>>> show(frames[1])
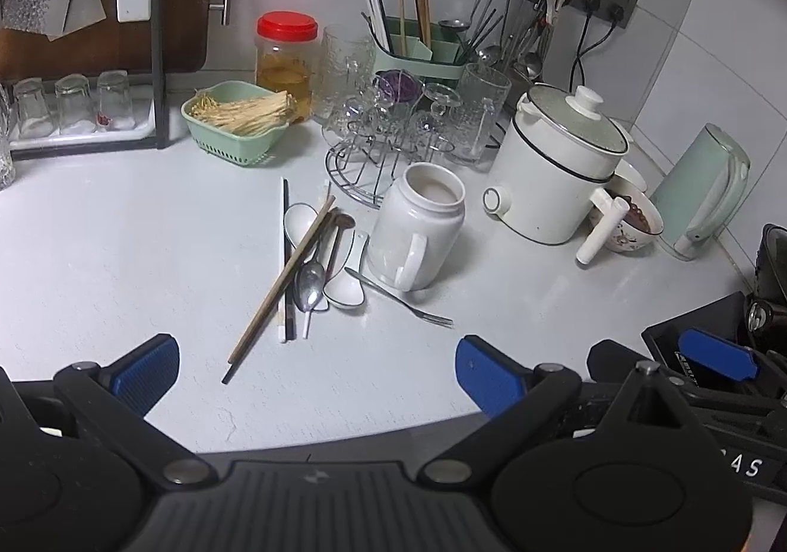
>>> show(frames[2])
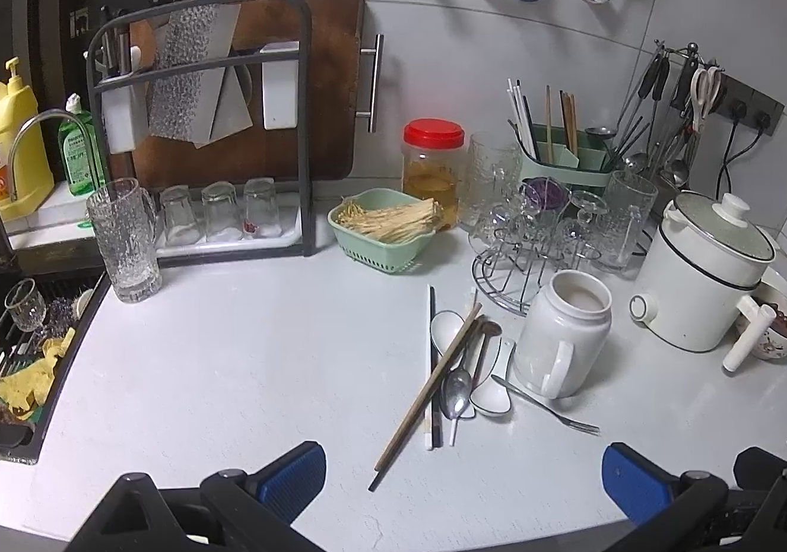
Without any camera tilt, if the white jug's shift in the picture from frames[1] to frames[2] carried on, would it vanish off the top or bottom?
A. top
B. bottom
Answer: B
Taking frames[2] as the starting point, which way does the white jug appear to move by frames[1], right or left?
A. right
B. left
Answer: B
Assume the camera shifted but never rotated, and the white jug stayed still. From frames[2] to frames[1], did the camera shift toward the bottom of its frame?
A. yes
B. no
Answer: A
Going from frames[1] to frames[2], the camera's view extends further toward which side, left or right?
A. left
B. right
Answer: A
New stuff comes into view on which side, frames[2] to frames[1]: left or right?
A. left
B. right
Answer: B
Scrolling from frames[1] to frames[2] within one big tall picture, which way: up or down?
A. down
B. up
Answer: B
